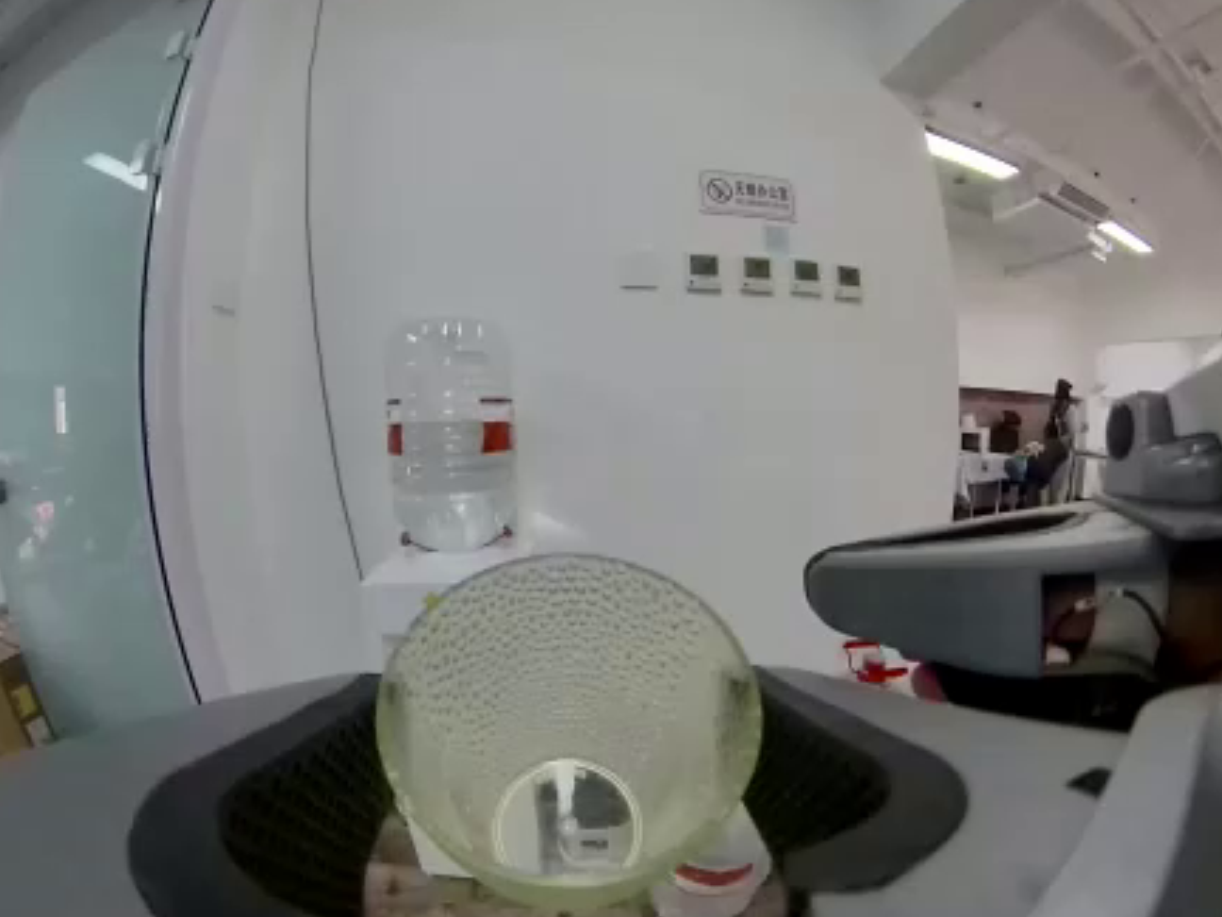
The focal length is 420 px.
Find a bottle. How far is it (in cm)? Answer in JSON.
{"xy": [445, 366], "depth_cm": 75.6}
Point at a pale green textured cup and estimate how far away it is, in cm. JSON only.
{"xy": [567, 714], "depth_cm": 10.3}
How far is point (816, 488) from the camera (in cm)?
104.9
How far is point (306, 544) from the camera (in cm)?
99.5
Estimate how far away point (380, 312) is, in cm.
96.6
